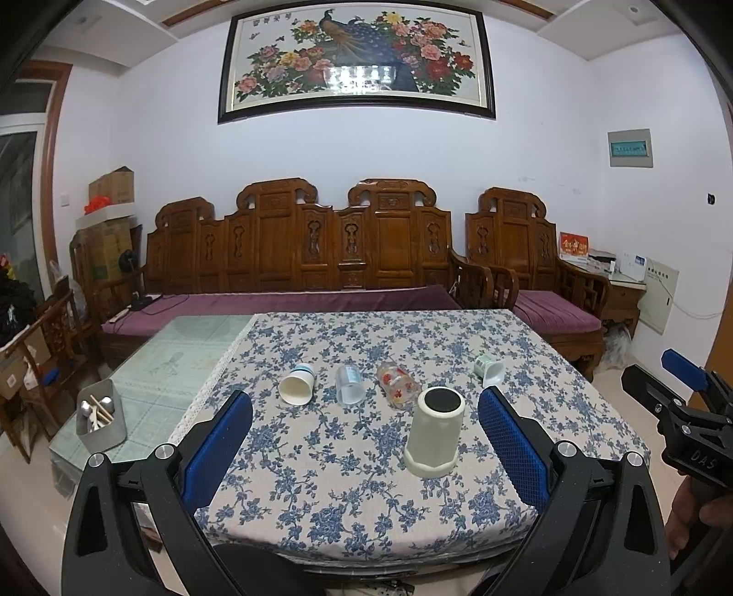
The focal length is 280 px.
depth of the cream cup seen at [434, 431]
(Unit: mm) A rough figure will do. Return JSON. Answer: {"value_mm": 353}
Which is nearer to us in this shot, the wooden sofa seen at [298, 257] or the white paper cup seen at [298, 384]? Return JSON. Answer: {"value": "white paper cup"}
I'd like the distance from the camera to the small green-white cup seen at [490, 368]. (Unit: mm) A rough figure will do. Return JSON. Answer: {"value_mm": 594}
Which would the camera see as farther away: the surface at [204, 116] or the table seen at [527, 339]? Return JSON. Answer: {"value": "surface at [204, 116]"}
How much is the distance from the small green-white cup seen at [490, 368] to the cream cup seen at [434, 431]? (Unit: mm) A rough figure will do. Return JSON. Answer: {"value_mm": 310}
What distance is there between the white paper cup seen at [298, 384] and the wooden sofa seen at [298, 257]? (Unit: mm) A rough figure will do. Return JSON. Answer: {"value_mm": 1207}
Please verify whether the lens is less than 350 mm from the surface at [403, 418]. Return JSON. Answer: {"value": false}
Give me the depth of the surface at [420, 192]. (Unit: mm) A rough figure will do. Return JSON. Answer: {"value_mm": 1564}
